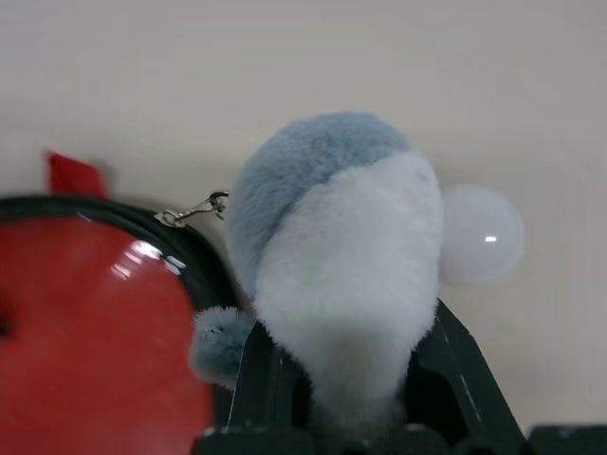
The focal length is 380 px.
[INFO] depth to the grey-and-white plush toy at (332,238) (mm): 61
[INFO] depth to the surface at (228,328) (mm): 78
[INFO] lens-to-surface at (63,180) distance (mm): 176
[INFO] estimated depth of the surface at (256,333) (mm): 69
[INFO] depth to the surface at (354,312) (mm): 59
